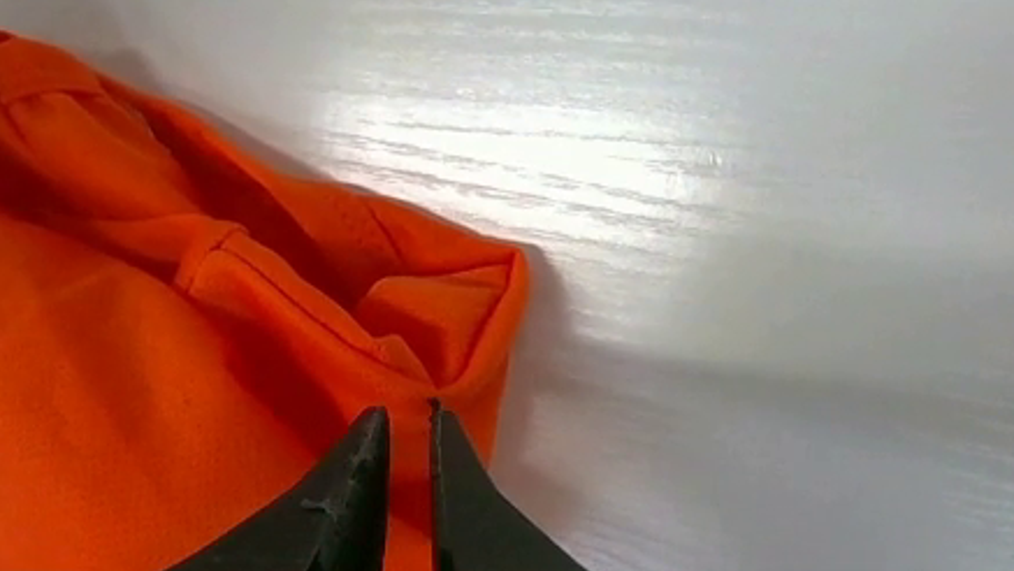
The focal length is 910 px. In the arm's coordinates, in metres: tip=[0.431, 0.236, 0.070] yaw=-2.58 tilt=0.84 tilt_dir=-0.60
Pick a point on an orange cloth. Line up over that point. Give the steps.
Orange cloth: at (161, 316)
Going straight down, the gripper lands at: (484, 393)
Error right in the picture ≈ -0.057 m
Error up in the picture ≈ 0.016 m
Picture right, in the arm's axes = (cos(yaw), sin(yaw)) = (cos(-2.58), sin(-2.58)) = (-0.846, -0.533)
Picture up, in the arm's axes = (-sin(yaw), cos(yaw)) = (0.533, -0.846)
Move = error right × picture right + error up × picture up = -0.057 × (-0.846, -0.533) + 0.016 × (0.533, -0.846) = (0.057, 0.017) m
New position = tip + move = (0.431, 0.236) + (0.057, 0.017) = (0.488, 0.253) m
Length of the move = √(0.057² + 0.017²) = 0.059 m
Already lined up (within 0.02 m)? 0.059 ≥ 0.02, so no
